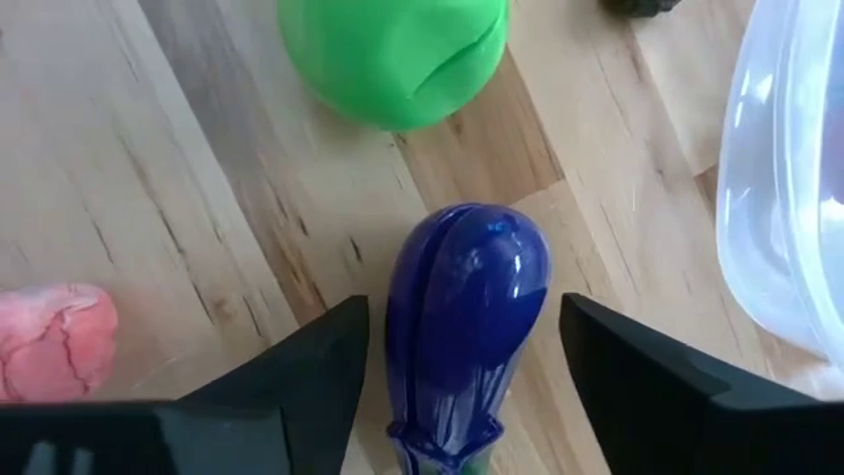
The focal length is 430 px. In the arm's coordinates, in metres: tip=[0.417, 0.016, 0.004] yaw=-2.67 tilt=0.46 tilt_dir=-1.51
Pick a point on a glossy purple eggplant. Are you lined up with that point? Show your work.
Glossy purple eggplant: pixel (464, 317)
Going straight down, the gripper lands at: (470, 313)
Offset right in the picture ≈ -0.008 m
Offset up in the picture ≈ 0.002 m
Picture right, in the arm's axes = (cos(yaw), sin(yaw)) = (cos(-2.67), sin(-2.67)) = (-0.891, -0.454)
Picture up, in the arm's axes = (-sin(yaw), cos(yaw)) = (0.454, -0.891)
Move = offset right × picture right + offset up × picture up = -0.008 × (-0.891, -0.454) + 0.002 × (0.454, -0.891) = (0.008, 0.002) m
Goal = tip + move = (0.417, 0.016) + (0.008, 0.002) = (0.425, 0.018) m
Length of the move = √(0.008² + 0.002²) = 0.008 m
Lined up (within 0.02 m)? 0.008 < 0.02, so yes
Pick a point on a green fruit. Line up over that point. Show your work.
Green fruit: pixel (392, 54)
Going straight down, the gripper lands at: (470, 313)
Offset right in the picture ≈ -0.023 m
Offset up in the picture ≈ 0.052 m
Picture right, in the arm's axes = (cos(yaw), sin(yaw)) = (cos(-2.67), sin(-2.67)) = (-0.891, -0.454)
Picture up, in the arm's axes = (-sin(yaw), cos(yaw)) = (0.454, -0.891)
Move = offset right × picture right + offset up × picture up = -0.023 × (-0.891, -0.454) + 0.052 × (0.454, -0.891) = (0.044, -0.036) m
Goal = tip + move = (0.417, 0.016) + (0.044, -0.036) = (0.461, -0.020) m
Length of the move = √(0.044² + (-0.036)²) = 0.057 m
Lined up before moving (within 0.02 m)? 0.057 ≥ 0.02, so no
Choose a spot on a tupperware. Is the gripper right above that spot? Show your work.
Tupperware: pixel (778, 186)
Going straight down, the gripper lands at: (470, 313)
Offset right in the picture ≈ 0.116 m
Offset up in the picture ≈ 0.041 m
Picture right, in the arm's axes = (cos(yaw), sin(yaw)) = (cos(-2.67), sin(-2.67)) = (-0.891, -0.454)
Picture up, in the arm's axes = (-sin(yaw), cos(yaw)) = (0.454, -0.891)
Move = offset right × picture right + offset up × picture up = 0.116 × (-0.891, -0.454) + 0.041 × (0.454, -0.891) = (-0.085, -0.089) m
Goal = tip + move = (0.417, 0.016) + (-0.085, -0.089) = (0.332, -0.073) m
Length of the move = √((-0.085)² + (-0.089)²) = 0.123 m
Lined up (within 0.02 m)? 0.123 ≥ 0.02, so no
